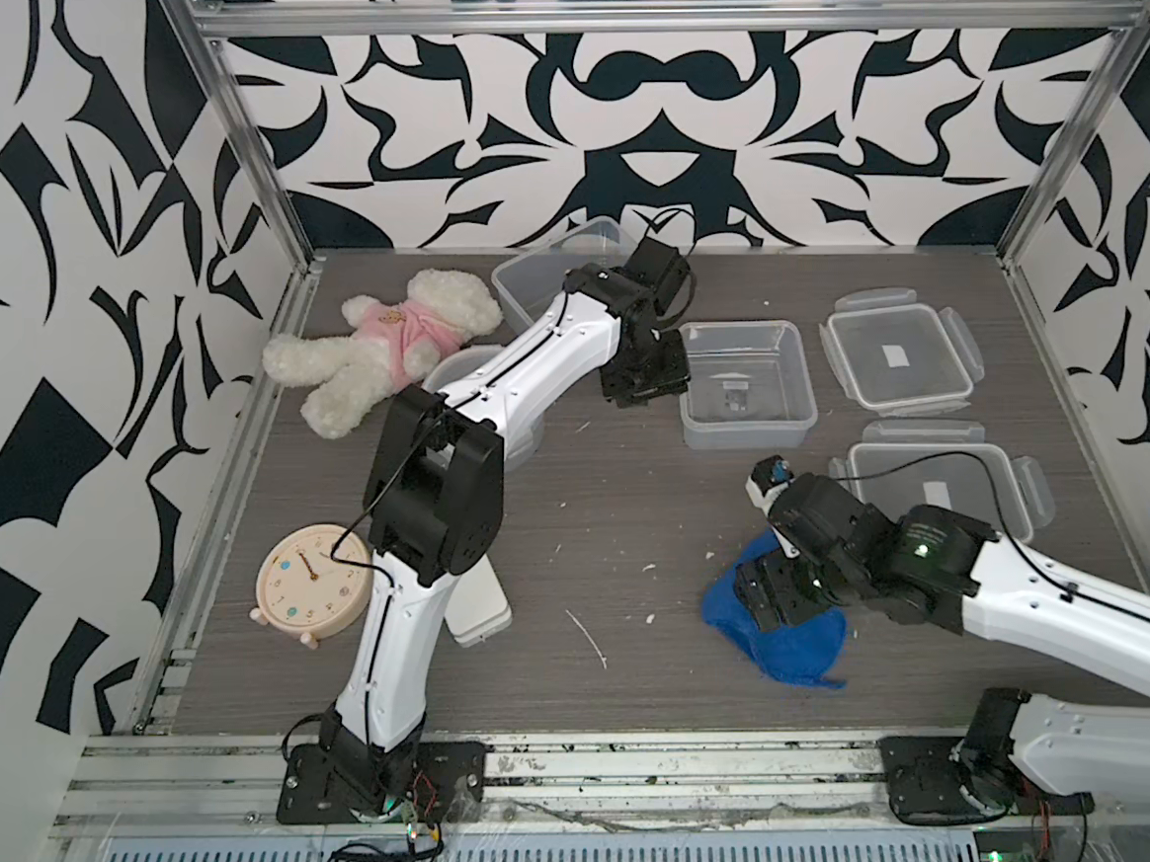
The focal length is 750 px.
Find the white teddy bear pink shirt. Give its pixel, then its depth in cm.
(388, 347), 99.4 cm
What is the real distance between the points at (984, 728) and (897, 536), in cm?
24.8
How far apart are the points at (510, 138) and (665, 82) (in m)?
0.245
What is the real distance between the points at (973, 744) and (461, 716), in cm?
50.6
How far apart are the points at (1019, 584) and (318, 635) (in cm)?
69.9
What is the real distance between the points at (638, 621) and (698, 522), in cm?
14.2
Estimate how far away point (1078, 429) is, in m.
1.076
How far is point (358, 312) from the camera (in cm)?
107.3
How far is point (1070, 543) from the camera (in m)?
0.924
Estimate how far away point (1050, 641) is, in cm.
50.4
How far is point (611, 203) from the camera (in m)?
1.201
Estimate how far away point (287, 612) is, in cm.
83.5
